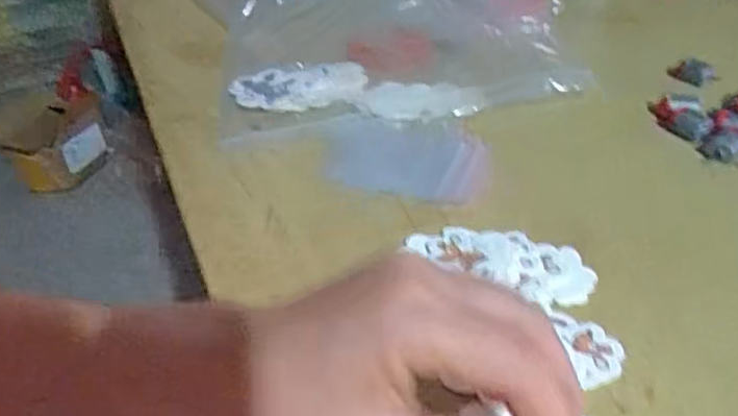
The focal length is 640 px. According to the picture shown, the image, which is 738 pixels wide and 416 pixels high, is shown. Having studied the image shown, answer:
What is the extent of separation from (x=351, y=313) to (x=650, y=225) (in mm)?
259

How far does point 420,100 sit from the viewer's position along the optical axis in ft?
1.70

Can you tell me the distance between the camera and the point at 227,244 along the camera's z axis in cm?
40.0

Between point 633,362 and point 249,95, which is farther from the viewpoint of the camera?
point 249,95

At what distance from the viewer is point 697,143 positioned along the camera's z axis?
0.46 m

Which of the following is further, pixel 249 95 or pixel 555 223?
pixel 249 95

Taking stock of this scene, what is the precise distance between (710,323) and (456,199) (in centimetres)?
16.6

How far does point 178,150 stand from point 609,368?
346 mm

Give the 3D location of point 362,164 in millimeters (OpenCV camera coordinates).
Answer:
(-4, -31, 450)

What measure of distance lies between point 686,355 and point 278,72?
381mm

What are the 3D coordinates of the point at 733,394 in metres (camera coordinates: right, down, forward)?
(0.175, 0.089, 0.299)

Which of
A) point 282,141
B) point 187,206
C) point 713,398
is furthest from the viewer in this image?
point 282,141

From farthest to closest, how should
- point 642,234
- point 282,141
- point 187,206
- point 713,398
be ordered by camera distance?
point 282,141, point 187,206, point 642,234, point 713,398

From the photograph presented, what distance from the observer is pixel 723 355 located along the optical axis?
12.52 inches

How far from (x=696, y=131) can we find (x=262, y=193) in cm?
31.7

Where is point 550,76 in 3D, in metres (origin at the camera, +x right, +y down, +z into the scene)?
(0.140, -0.102, 0.494)

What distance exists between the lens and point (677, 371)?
1.021 ft

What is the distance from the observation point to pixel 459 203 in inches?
16.45

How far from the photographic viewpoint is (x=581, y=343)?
31.9 cm

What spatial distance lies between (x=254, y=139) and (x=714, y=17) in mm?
474

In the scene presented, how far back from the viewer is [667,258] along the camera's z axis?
0.37 meters

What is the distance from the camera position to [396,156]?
1.504 feet

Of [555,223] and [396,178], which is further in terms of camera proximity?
[396,178]
